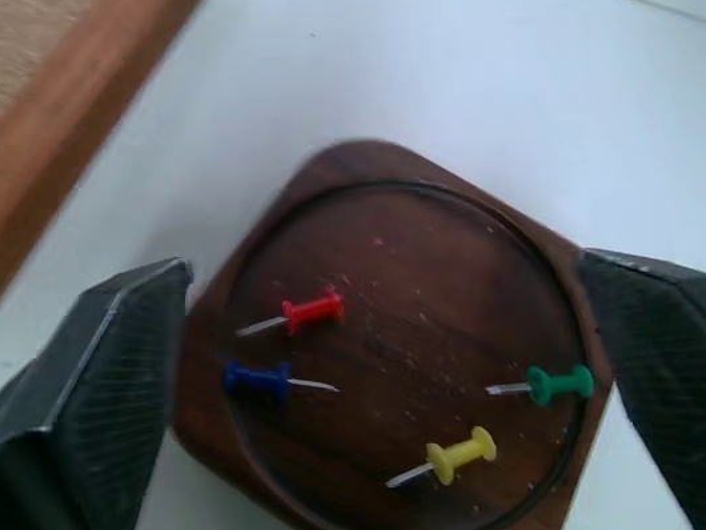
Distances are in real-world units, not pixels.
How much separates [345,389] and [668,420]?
6.8cm

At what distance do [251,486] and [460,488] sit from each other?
0.153 feet

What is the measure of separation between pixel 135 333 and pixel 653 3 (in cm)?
24.6

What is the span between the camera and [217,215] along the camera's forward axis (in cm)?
14.4

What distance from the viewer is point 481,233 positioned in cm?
15.0

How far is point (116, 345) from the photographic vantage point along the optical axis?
0.067 m

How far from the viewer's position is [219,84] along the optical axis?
15.9 centimetres

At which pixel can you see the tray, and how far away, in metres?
[494, 265], 0.147 metres

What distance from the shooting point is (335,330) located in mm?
132

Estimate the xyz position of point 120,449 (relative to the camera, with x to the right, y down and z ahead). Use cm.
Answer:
(-3.0, 2.4, 6.6)

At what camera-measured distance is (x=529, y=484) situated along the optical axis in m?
0.123

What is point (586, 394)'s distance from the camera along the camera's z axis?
0.432 feet

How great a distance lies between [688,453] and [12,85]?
0.169 meters

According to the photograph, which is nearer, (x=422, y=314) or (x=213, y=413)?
(x=213, y=413)

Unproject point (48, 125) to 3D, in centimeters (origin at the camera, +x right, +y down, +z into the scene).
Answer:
(-7.8, -3.6, 12.9)

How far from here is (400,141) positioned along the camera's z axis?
167 mm

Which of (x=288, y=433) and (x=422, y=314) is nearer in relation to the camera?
(x=288, y=433)

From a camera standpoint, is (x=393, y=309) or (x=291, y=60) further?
(x=291, y=60)
